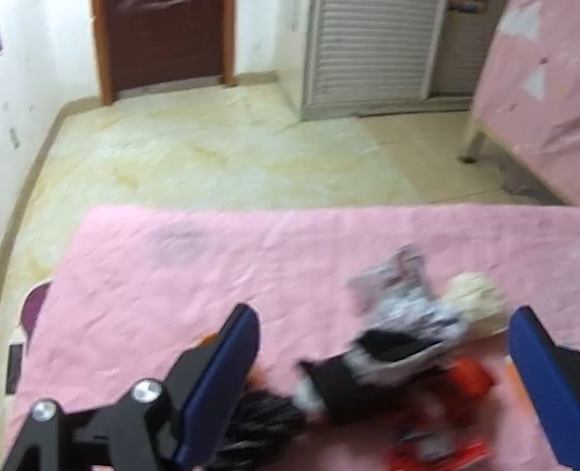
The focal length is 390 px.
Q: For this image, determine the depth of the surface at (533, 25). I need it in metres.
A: 1.21 metres.
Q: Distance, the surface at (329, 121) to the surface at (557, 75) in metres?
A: 1.22 metres.
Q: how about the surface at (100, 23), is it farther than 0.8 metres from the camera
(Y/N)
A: Y.
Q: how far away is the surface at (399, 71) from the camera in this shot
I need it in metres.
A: 2.01 metres.
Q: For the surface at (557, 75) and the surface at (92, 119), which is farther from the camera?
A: The surface at (92, 119).
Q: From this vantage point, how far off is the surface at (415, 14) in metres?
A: 1.78 metres.
